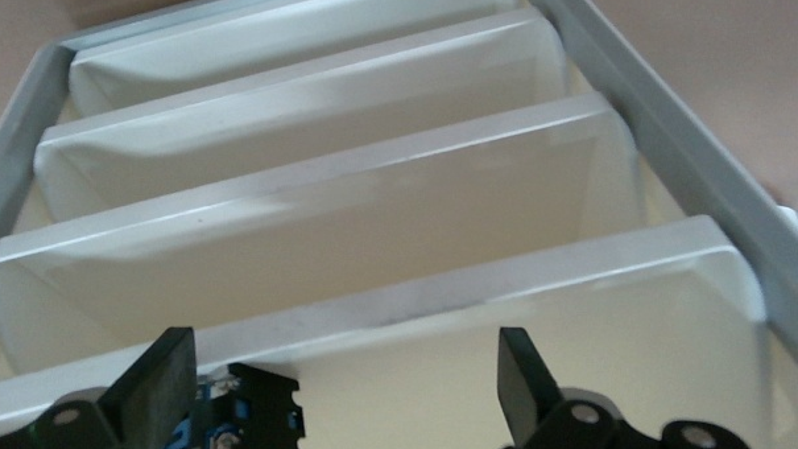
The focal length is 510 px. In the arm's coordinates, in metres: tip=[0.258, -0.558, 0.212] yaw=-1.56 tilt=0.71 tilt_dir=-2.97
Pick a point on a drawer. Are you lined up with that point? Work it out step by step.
Drawer: pixel (389, 342)
Going straight down, the gripper lands at: (348, 356)
Error right in the image ≈ 0.013 m
Error up in the image ≈ 0.011 m
Image right, in the arm's axes = (cos(yaw), sin(yaw)) = (cos(-1.56), sin(-1.56)) = (0.011, -1.000)
Image up, in the arm's axes = (-sin(yaw), cos(yaw)) = (1.000, 0.011)
Move = error right × image right + error up × image up = 0.013 × (0.011, -1.000) + 0.011 × (1.000, 0.011) = (0.011, -0.013) m
New position = tip + move = (0.258, -0.558) + (0.011, -0.013) = (0.269, -0.571) m
Length of the move = √(0.011² + (-0.013)²) = 0.017 m
Lined up (within 0.02 m)? 0.017 < 0.02, so yes
